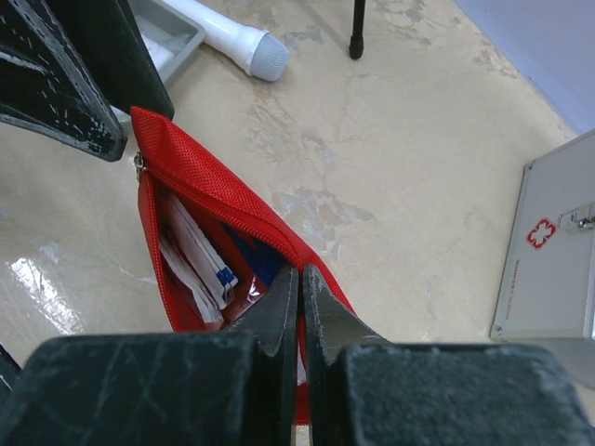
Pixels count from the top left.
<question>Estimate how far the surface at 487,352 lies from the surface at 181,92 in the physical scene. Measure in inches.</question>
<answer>16.6</answer>
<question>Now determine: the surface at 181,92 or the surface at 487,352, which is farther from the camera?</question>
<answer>surface at 181,92</answer>
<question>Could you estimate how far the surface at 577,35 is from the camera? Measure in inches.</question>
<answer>19.8</answer>
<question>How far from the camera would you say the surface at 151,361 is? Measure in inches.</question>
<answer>1.3</answer>
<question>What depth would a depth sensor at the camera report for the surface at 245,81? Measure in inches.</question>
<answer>16.4</answer>
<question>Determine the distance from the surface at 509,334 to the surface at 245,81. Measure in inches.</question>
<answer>15.8</answer>
